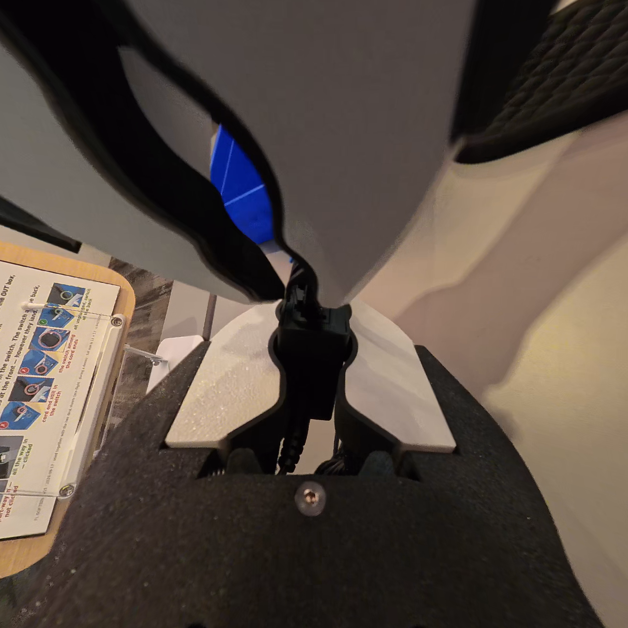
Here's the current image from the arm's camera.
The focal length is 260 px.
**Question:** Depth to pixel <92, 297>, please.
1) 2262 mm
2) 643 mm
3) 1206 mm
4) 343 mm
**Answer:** 4

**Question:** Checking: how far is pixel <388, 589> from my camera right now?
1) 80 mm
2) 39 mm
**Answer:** 2

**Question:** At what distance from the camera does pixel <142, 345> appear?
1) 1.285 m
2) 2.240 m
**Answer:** 2

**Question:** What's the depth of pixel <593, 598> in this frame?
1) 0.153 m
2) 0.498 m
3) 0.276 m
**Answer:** 1

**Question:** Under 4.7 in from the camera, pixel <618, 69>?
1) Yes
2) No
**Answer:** 2

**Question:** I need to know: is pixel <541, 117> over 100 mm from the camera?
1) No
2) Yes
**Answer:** 2

